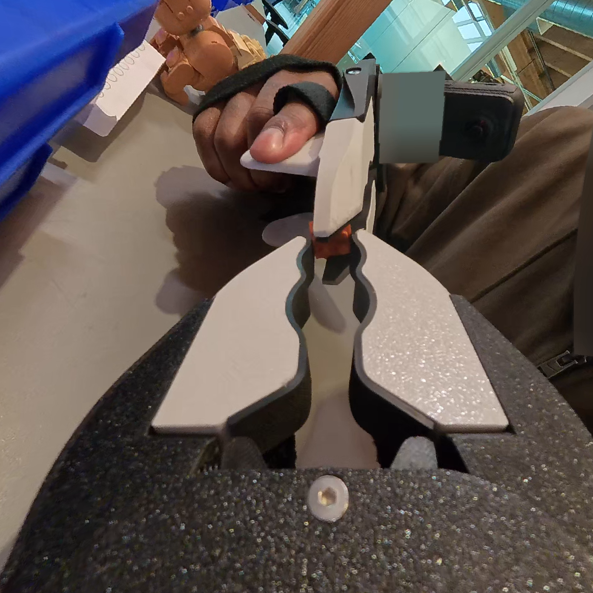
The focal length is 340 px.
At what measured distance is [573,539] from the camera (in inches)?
1.90

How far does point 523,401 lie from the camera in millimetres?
65

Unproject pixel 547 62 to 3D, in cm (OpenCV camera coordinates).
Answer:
(320.1, -297.2, 377.5)

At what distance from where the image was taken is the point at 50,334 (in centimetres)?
14.7

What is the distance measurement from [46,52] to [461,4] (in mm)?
5310

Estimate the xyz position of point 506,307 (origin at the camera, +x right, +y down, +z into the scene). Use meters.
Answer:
(0.176, 0.008, 0.269)

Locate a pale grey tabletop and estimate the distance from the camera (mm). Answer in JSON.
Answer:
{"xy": [55, 298], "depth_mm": 155}

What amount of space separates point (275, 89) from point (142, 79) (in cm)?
10.1

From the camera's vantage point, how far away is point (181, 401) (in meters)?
0.07

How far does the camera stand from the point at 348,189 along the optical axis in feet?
0.42

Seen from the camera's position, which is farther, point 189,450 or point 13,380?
point 13,380

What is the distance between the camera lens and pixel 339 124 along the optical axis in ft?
0.45

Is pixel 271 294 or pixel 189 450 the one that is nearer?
pixel 189 450

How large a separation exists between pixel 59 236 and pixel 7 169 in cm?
10.4

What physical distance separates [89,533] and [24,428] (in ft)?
0.30

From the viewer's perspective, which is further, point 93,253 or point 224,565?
point 93,253

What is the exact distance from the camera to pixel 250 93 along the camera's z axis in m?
0.20

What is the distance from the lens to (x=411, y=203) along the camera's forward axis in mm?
395
